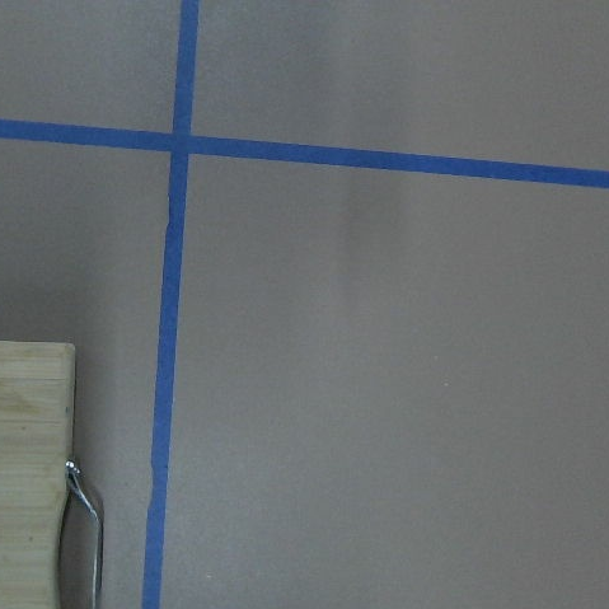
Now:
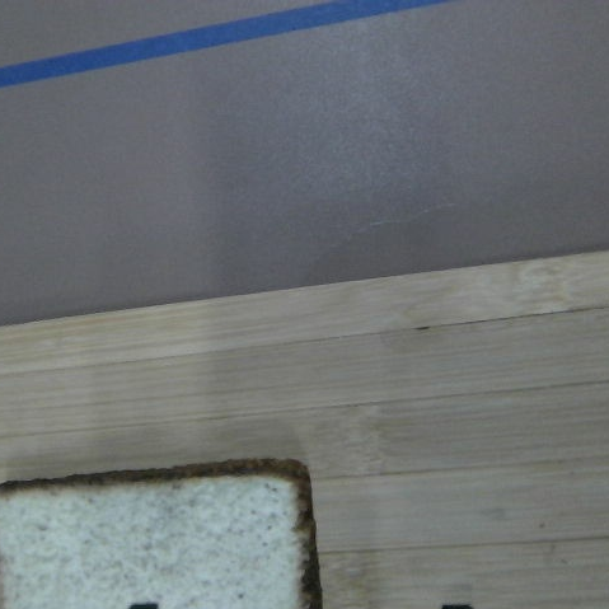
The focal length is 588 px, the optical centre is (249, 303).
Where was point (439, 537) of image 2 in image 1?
out of view
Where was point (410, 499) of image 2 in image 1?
out of view
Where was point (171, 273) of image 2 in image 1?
out of view
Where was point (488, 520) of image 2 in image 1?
out of view
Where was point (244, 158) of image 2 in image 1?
out of view
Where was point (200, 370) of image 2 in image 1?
out of view
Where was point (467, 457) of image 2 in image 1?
out of view
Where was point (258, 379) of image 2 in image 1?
out of view
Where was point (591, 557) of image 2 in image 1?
out of view
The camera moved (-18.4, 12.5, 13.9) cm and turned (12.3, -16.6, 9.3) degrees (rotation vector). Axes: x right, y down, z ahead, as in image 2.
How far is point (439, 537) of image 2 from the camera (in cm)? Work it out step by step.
Same point in image 1: out of view, so can't triangulate
Depth ~ 18.3 cm
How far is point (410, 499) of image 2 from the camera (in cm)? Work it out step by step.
Same point in image 1: out of view, so can't triangulate
Depth ~ 18.6 cm
